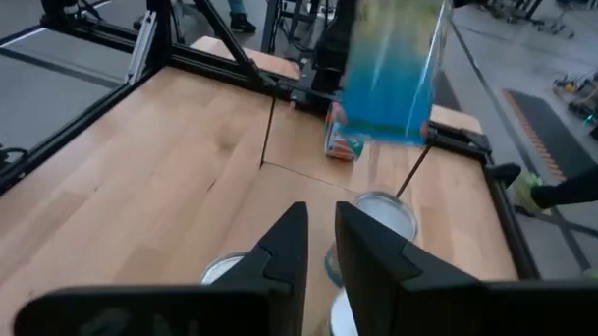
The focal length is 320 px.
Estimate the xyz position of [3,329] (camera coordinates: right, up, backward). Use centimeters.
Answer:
(-27.7, -15.1, -29.2)

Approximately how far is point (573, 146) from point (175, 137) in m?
3.380

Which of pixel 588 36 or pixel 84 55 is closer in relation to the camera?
pixel 84 55

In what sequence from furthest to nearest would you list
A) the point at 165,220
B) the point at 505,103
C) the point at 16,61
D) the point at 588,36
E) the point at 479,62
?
the point at 588,36, the point at 479,62, the point at 505,103, the point at 16,61, the point at 165,220

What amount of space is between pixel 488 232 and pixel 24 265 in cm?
64.4

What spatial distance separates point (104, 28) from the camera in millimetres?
703

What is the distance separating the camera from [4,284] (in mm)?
318

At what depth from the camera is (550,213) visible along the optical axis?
6.657ft

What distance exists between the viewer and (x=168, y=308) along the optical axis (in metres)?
0.033

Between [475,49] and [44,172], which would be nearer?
[44,172]

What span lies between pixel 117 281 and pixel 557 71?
212.12 inches

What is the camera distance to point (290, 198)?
433mm

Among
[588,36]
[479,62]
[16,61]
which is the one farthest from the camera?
[588,36]

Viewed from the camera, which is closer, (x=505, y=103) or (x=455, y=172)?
(x=455, y=172)

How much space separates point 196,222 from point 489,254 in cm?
44.4

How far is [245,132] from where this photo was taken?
0.580m

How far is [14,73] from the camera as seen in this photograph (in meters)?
1.734

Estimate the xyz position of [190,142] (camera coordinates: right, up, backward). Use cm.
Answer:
(-18.1, 4.2, -52.7)

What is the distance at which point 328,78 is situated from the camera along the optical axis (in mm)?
645

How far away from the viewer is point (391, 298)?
61mm

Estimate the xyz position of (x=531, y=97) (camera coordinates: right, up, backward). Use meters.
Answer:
(2.438, 0.736, -3.337)

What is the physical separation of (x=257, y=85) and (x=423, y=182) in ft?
1.267

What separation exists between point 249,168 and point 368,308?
0.453 m
